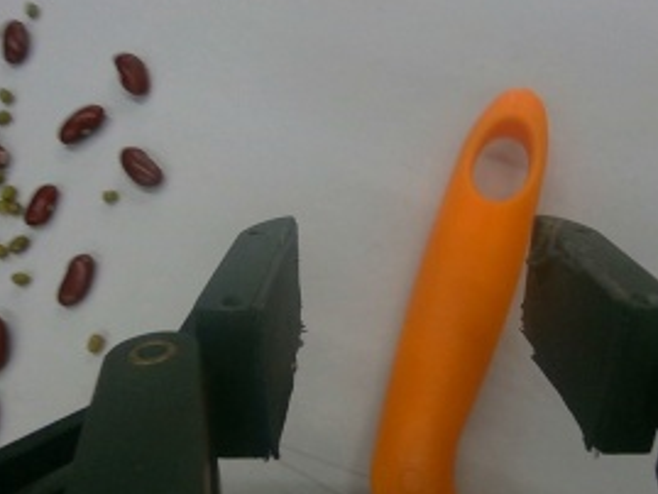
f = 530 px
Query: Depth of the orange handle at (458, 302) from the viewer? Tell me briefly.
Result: Roughly 0.125 m.
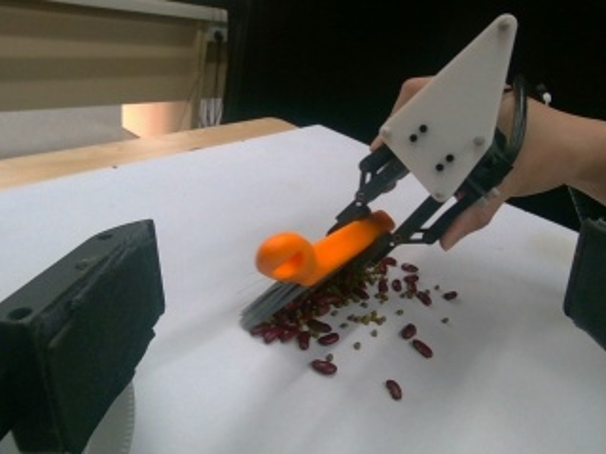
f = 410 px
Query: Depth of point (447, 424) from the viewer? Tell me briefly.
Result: Roughly 0.247 m.
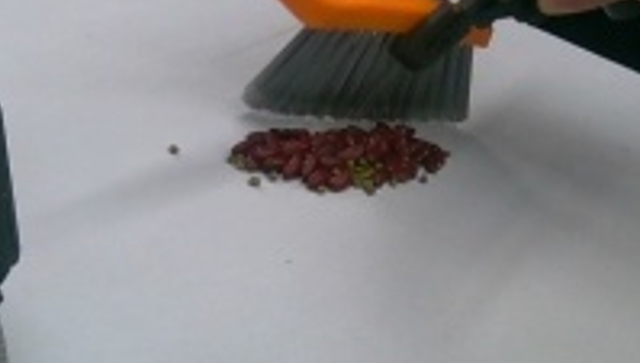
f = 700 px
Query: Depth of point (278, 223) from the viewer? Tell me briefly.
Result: Roughly 0.323 m.
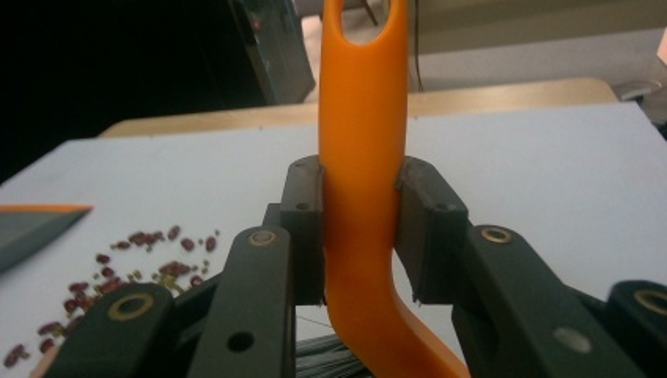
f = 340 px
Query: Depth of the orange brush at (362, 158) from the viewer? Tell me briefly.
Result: Roughly 0.086 m.
